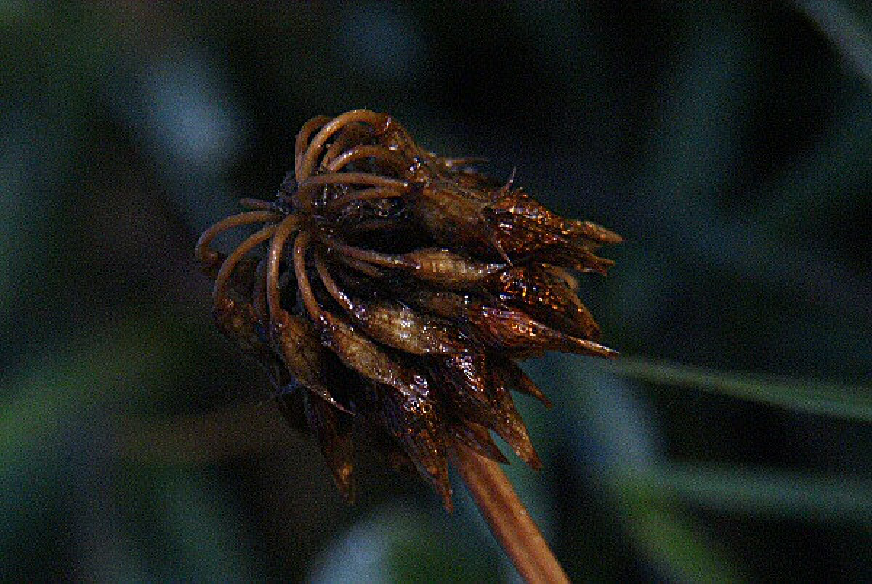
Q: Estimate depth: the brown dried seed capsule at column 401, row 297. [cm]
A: 6.0 centimeters
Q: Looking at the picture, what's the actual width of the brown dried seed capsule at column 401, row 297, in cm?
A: 1.4 centimeters
